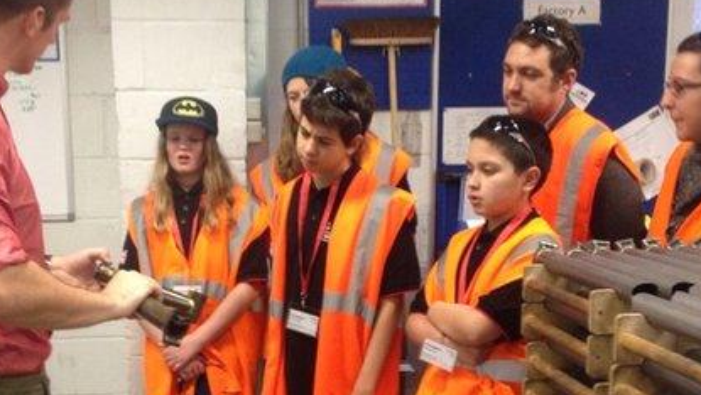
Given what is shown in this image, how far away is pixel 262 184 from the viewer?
2.55 metres

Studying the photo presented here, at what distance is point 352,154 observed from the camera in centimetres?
221

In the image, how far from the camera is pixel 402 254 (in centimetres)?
215

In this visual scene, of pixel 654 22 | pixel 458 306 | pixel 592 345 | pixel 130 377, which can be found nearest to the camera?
pixel 592 345

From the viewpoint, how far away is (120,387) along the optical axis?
2935 mm

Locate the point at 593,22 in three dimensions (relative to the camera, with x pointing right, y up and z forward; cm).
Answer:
(88, 64, 300)

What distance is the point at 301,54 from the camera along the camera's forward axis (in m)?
2.56

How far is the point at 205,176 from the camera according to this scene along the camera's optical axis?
2.36 m

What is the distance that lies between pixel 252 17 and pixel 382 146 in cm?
65

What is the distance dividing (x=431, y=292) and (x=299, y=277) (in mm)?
427

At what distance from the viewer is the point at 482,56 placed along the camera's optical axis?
2975 millimetres

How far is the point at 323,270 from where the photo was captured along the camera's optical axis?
2150mm

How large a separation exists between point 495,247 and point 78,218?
5.45 ft

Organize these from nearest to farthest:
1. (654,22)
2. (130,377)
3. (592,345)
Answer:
(592,345) < (130,377) < (654,22)

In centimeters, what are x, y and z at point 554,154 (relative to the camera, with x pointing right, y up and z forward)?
(52, 11, 209)

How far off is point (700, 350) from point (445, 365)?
76 centimetres

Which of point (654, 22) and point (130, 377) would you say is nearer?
point (130, 377)

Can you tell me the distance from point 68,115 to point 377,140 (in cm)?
110

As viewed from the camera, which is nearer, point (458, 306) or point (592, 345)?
point (592, 345)

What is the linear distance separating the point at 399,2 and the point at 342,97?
0.88m

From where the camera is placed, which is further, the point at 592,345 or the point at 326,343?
the point at 326,343

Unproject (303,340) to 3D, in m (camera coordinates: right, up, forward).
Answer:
(-0.13, -0.39, 2.17)

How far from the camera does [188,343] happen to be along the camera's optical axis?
2.28m
